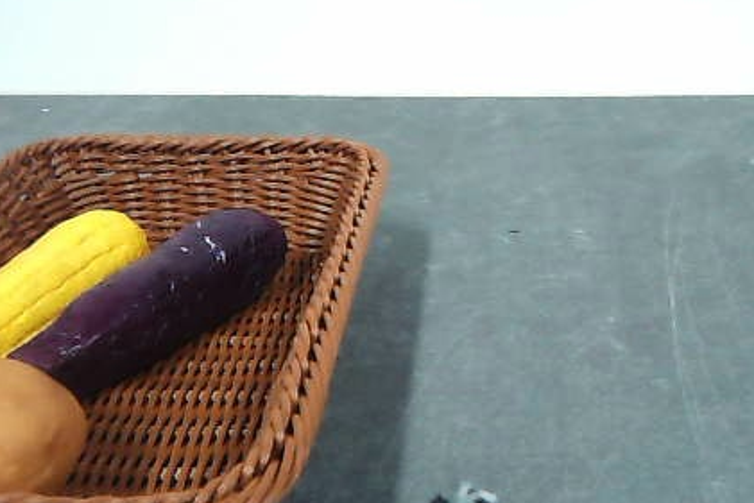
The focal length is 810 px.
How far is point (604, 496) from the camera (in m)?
0.302
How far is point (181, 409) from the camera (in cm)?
32.7
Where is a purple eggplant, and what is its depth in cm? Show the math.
Position in the image: (208, 271)
Edges: (129, 265), (181, 345)
Span in the image = sqrt((181 - 129)^2 + (345 - 265)^2) = 95 px
Actual span ≈ 3.8 cm
Depth = focal length * actual span / span in the image = 810 * 3.8 / 95 = 32.4 cm
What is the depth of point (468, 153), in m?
0.598
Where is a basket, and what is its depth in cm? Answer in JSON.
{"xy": [199, 441], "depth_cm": 31.1}
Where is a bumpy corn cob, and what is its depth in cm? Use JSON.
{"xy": [20, 298], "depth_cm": 31.8}
